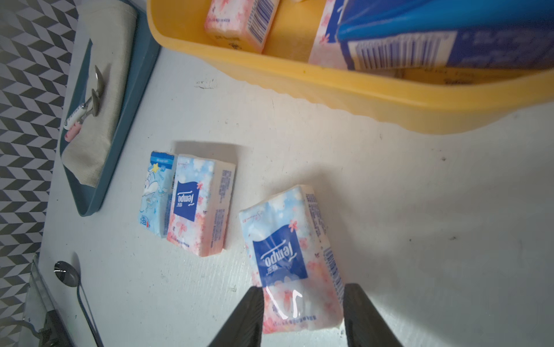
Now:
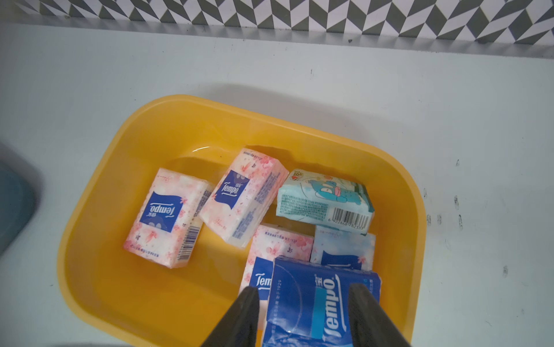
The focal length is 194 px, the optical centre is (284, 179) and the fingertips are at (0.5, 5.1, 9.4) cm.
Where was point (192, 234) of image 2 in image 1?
[266, 10]
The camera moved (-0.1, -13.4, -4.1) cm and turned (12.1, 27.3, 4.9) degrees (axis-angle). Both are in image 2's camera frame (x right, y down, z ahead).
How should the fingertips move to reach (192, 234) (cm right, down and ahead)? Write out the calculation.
In image 1: (266, 10)
Lens distortion: small
Corrected for the turn = (266, 10) rotated by (-12.1, -27.3, -4.9) degrees = (157, 56)
Disparity in y = 56 - 234 = -178 px
Pixels from centre = 56 - 179 = -123 px
Depth = (focal length · move down - pixels from centre · move ahead) / disparity = (194 · (-13.4) - (-123) · (-4.1)) / (-178) = (-2599.6 - 504.3) / (-178) = -3103.9 / (-178) = 17.4 cm
Right of the camera ≈ -8.3 cm
Down from the camera ≈ 4.6 cm
Offset = (right, down, depth) - fingertips = (-8.3, 4.6, 17.4) - (0.5, 5.1, 9.4) = (-8.8, -0.5, 8.0) cm
Would closing now pinch that exact spot? no
